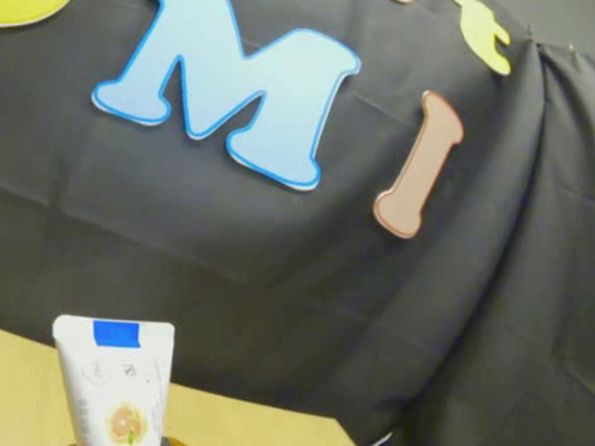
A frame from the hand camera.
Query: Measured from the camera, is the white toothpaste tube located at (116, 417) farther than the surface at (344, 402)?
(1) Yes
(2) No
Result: (2)
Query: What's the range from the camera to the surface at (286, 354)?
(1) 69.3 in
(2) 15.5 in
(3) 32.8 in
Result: (3)
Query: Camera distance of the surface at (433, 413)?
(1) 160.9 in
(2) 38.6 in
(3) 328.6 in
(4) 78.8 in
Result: (2)
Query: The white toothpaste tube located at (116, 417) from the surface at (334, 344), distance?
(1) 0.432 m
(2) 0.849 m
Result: (2)
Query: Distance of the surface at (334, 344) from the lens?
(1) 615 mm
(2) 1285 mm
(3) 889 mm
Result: (3)
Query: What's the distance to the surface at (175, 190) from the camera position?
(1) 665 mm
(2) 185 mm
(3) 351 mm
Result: (1)
